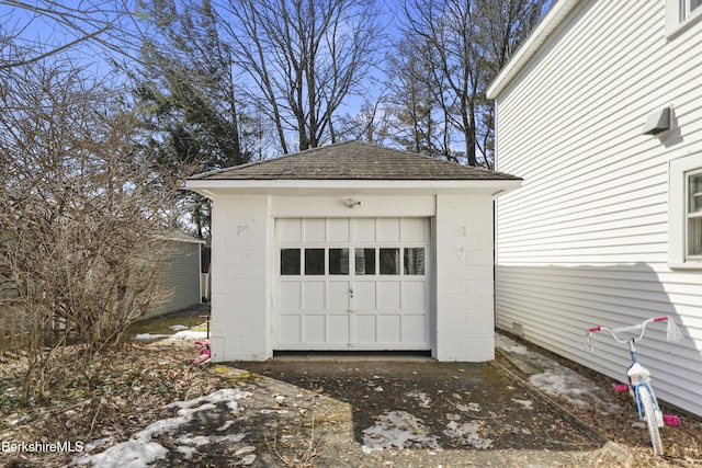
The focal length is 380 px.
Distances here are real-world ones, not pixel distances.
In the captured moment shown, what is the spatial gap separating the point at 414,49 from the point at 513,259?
11.4 m

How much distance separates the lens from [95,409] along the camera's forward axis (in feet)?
13.3

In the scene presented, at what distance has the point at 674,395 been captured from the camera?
13.8 ft

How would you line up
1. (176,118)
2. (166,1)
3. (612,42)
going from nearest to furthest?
(166,1), (612,42), (176,118)

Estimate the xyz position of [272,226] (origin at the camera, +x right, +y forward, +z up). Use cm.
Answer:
(-130, 632, 13)

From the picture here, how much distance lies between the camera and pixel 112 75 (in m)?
5.64

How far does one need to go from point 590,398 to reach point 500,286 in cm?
453

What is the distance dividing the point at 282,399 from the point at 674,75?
5.84 m

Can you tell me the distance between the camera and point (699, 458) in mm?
3283

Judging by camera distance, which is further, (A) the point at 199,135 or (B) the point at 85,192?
(A) the point at 199,135

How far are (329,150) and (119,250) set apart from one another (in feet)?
13.3

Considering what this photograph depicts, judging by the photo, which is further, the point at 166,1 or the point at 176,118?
the point at 176,118

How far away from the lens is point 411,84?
16688 mm

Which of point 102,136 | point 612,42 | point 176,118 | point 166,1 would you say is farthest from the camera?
point 176,118

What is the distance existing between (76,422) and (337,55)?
1705 centimetres

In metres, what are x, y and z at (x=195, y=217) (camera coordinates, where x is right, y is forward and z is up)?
(-7.47, 18.30, 0.79)

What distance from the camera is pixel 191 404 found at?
14.3 feet

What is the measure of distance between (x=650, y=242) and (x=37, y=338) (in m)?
7.08

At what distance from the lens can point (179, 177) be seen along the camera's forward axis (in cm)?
976

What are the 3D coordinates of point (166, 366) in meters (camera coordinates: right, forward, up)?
(-2.82, 5.79, -2.02)

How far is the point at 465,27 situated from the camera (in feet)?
49.5

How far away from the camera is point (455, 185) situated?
5.83 m
